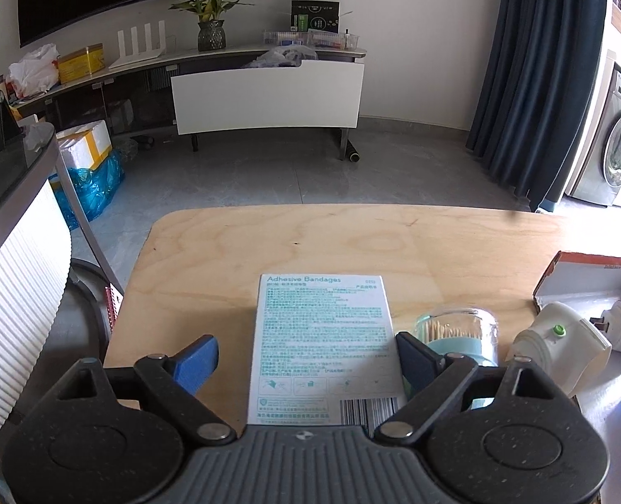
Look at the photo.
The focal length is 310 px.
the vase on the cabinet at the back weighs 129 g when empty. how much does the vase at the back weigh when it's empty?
it weighs 129 g when empty.
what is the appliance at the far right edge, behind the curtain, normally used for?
washing clothes
Depth estimate for the spot at (399,298), please. (Unit: metres)
0.203 m.
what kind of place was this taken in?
it looks like a room in a home with a grey tiled floor.
How much distance separates the camera from the toothpick jar seen at (459,331), in metres?
0.132 m.
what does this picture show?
a robot gripper is reaching toward a box of adhesive bandages on a wooden table, with a clear jar of toothpicks beside it and a living space behind.
